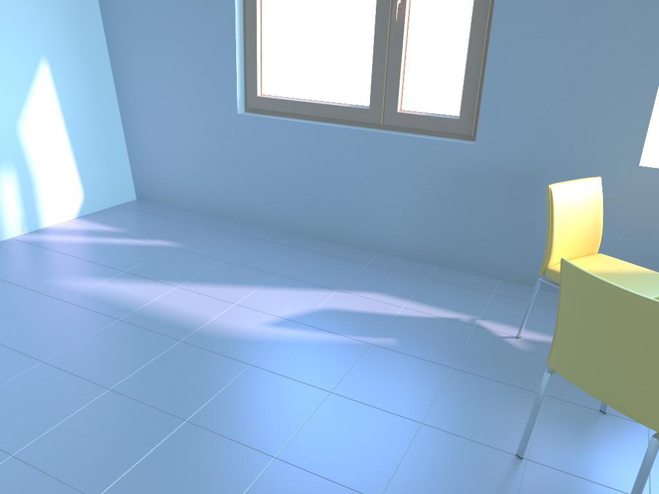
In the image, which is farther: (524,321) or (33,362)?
(524,321)

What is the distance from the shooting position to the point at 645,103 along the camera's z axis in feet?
8.31

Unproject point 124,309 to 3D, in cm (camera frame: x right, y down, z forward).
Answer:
(-95, 29, 264)

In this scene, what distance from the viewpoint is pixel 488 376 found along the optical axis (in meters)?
2.25

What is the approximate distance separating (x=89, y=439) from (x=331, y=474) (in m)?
0.79

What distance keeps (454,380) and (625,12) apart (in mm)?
1740

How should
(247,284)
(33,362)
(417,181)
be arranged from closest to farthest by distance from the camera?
1. (33,362)
2. (247,284)
3. (417,181)

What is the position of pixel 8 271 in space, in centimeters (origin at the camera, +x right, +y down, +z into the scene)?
(-166, 13, 296)

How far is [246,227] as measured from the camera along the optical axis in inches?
146

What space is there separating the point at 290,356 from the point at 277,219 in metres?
1.47

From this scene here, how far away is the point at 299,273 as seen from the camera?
10.1 feet

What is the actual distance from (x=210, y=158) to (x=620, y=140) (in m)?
2.39

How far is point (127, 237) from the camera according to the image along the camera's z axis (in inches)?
137

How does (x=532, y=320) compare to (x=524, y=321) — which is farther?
(x=532, y=320)

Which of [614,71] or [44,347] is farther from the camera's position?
[614,71]

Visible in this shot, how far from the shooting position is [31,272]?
2.96 m

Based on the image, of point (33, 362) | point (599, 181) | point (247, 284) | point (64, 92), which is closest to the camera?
point (33, 362)

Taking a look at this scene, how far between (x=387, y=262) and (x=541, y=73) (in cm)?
127

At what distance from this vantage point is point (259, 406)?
79.6 inches

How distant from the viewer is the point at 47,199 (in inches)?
139

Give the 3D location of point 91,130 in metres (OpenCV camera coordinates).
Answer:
(-1.57, -0.77, 3.77)

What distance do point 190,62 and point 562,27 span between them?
217cm

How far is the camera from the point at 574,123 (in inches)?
106
